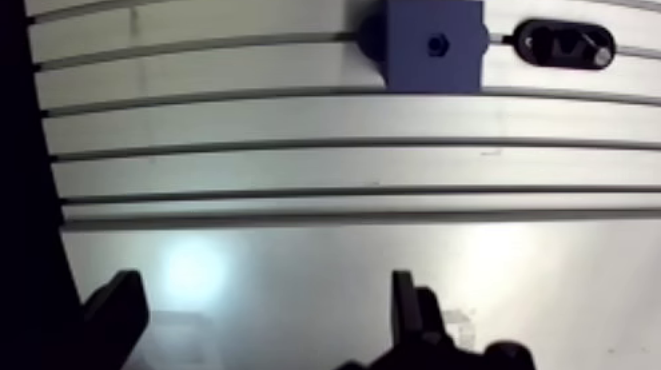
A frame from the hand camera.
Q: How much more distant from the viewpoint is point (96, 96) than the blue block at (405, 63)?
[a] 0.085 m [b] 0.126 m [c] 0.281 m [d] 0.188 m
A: [a] 0.085 m
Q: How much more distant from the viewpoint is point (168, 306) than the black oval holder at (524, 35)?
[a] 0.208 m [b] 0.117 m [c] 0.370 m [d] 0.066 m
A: [b] 0.117 m
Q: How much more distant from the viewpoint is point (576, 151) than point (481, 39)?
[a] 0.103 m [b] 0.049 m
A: [a] 0.103 m
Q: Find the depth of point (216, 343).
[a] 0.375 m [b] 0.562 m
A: [b] 0.562 m
